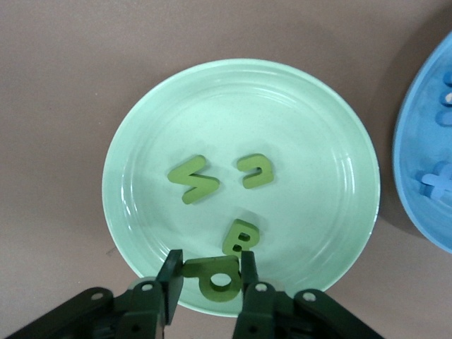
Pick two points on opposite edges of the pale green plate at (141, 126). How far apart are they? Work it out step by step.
Real size ~ 19.0 cm
Edges: (107, 156), (379, 192)
Size in pixels = sqrt((379 - 107)**2 + (192 - 156)**2) = 274 px
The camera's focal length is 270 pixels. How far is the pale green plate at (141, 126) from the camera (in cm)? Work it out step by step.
Distance = focal length * real size / size in pixels = 270 * 19.0 / 274 = 18.7 cm
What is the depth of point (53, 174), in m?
0.220
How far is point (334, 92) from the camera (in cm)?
17.2
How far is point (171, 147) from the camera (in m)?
0.207
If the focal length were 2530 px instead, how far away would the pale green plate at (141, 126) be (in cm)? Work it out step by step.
Distance = focal length * real size / size in pixels = 2530 * 19.0 / 274 = 175.4 cm
